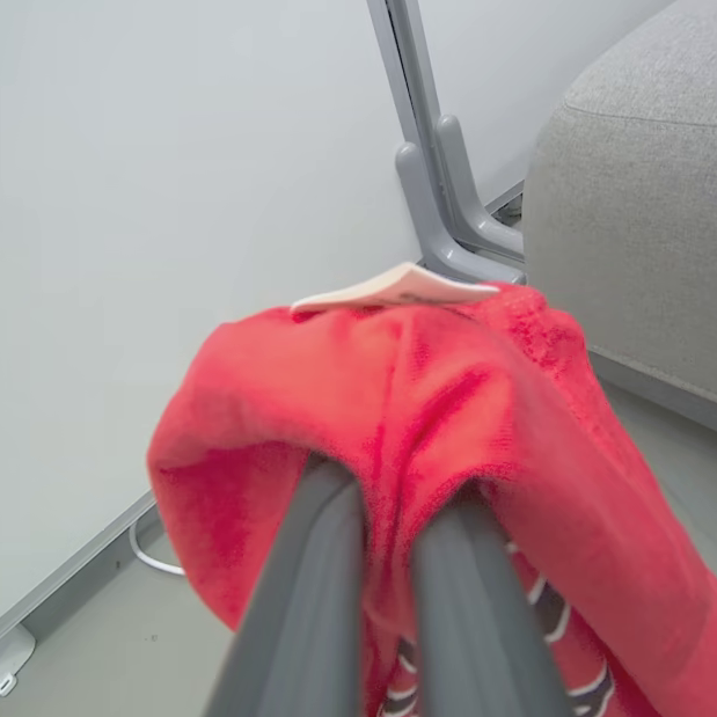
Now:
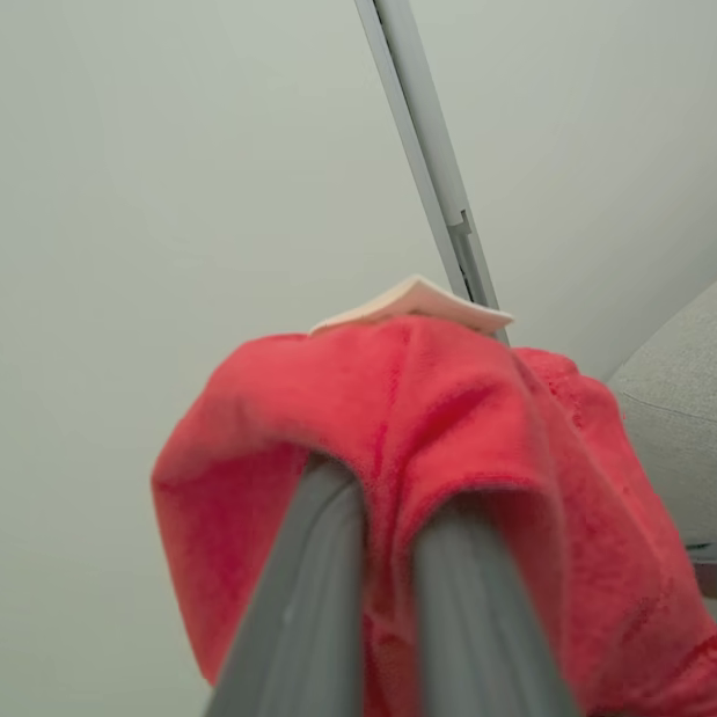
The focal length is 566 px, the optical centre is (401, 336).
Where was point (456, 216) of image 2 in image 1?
out of view
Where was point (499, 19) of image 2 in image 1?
out of view
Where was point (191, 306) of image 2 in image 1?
out of view
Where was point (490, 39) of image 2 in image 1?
out of view
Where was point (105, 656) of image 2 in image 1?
out of view
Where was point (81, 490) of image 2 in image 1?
out of view
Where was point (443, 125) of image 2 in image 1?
out of view
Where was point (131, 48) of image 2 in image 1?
out of view
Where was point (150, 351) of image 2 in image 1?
out of view
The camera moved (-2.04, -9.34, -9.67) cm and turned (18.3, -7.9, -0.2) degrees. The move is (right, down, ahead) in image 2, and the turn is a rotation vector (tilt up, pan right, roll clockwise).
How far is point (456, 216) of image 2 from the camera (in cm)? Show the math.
Match in image 1: out of view, so can't triangulate
Depth by eye ≈ 77.3 cm
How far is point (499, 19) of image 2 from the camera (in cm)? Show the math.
Match in image 1: out of view, so can't triangulate
Depth by eye ≈ 76.9 cm
